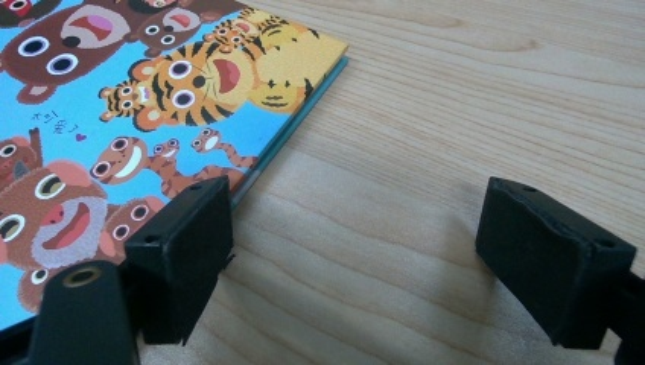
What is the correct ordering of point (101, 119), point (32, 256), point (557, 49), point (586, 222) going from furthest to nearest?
point (557, 49)
point (101, 119)
point (32, 256)
point (586, 222)

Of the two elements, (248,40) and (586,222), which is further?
(248,40)

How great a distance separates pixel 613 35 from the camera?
14.6 centimetres

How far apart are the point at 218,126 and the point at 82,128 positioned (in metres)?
0.047

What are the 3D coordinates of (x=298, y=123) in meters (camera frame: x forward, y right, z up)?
(0.124, -0.009, 0.022)

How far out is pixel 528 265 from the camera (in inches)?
2.85

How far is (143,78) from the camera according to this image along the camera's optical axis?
123 millimetres

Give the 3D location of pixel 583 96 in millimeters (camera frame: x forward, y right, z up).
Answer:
(130, 104, 34)

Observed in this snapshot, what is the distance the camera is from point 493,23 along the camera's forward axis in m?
0.150

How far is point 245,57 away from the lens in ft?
0.418

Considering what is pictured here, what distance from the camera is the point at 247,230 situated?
0.106m

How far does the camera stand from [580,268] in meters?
0.060

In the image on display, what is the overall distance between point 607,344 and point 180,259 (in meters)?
0.100

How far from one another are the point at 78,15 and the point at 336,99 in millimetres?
117

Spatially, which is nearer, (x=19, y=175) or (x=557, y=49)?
(x=19, y=175)

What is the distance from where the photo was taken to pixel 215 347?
9.1 centimetres

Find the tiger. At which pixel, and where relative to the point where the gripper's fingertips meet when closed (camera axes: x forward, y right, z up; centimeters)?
(198, 79), offset (1.0, -5.5, 4.4)

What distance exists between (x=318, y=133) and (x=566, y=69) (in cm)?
10.8
